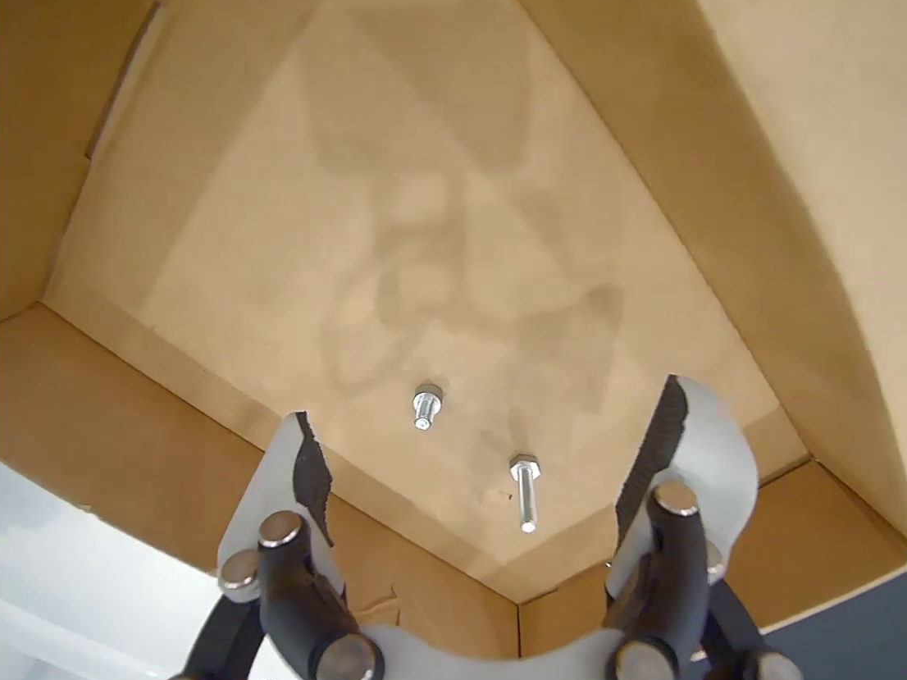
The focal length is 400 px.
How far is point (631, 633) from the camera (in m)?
0.062
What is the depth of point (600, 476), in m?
0.206
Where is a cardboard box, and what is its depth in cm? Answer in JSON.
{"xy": [540, 200], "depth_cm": 13.5}
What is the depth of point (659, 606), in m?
0.065
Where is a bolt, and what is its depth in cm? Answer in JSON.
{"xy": [525, 468], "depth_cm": 19.3}
